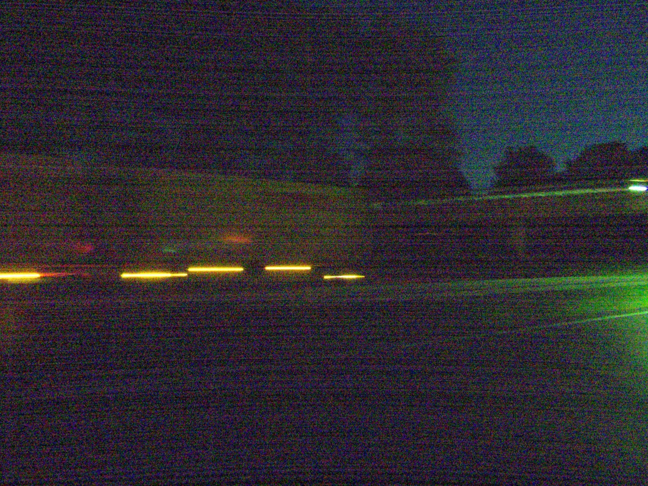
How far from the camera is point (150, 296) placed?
528cm

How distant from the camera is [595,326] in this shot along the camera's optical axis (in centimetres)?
717

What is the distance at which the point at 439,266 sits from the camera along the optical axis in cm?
2576

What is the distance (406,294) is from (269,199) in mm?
8051

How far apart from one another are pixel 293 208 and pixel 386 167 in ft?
38.1

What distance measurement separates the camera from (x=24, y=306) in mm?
4651

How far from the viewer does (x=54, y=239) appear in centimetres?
1131

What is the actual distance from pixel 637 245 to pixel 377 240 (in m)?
71.9

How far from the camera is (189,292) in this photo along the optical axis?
5.48 m

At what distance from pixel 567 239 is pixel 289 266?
7431cm

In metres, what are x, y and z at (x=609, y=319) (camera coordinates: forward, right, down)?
(7.91, 5.86, 1.51)

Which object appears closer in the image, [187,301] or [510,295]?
[187,301]

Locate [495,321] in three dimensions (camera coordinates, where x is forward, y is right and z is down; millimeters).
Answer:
(7391, 3257, 1430)

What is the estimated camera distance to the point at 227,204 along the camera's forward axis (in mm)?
13475

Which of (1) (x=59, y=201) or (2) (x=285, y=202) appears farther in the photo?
(2) (x=285, y=202)

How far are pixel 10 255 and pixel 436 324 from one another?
11010 millimetres

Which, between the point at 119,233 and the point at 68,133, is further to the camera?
the point at 68,133

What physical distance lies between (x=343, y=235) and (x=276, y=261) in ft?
9.52

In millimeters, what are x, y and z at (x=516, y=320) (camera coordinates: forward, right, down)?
(7598, 3754, 1462)

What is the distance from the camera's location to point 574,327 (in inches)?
282

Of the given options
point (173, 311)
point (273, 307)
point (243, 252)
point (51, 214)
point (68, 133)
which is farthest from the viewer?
point (68, 133)

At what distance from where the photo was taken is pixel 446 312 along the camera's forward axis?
23.9ft

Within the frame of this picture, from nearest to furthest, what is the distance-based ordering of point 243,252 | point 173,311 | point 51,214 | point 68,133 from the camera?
point 173,311
point 51,214
point 243,252
point 68,133
